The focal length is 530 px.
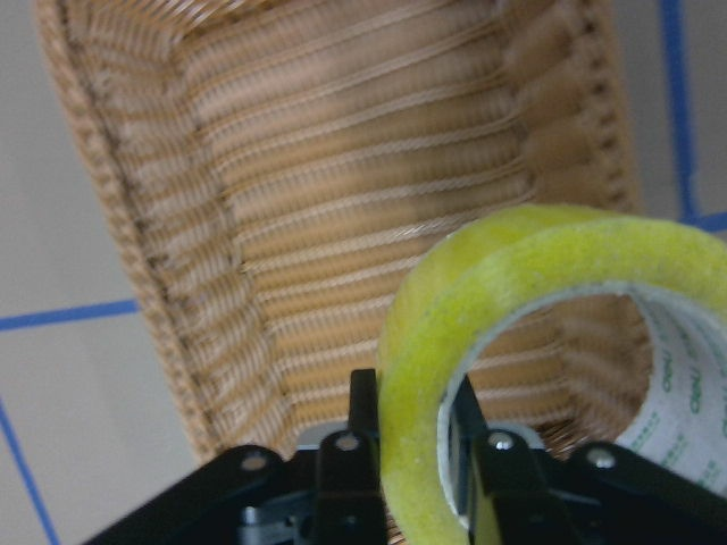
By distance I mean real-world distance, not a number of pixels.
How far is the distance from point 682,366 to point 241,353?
0.685ft

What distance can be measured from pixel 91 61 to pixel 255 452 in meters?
0.213

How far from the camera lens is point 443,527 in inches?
5.37

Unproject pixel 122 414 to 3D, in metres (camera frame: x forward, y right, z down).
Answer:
(0.357, -0.166, 0.095)

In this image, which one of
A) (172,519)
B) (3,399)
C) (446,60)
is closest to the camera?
(172,519)

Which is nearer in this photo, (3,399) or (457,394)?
(457,394)

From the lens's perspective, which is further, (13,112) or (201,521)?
(13,112)

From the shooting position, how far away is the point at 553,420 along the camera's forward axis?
0.295 meters

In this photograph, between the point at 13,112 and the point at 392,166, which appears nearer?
the point at 392,166

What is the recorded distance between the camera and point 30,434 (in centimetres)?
37.2

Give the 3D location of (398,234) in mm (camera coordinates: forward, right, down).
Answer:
(285, 17, -22)

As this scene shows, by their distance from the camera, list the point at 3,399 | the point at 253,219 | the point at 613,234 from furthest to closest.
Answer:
1. the point at 3,399
2. the point at 253,219
3. the point at 613,234

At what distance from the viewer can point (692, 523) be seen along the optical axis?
9.2 cm

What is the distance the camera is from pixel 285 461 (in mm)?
110

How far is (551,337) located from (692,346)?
0.133m

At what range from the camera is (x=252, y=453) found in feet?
0.357

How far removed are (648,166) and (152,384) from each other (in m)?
0.323

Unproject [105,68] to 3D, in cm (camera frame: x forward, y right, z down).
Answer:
(24.5, -12.2, -9.6)

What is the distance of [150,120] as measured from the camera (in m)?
0.263

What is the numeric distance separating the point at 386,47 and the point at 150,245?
0.502ft

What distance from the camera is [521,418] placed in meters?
0.298

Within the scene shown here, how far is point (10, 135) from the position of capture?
0.324m

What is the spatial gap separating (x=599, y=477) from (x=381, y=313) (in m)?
0.198
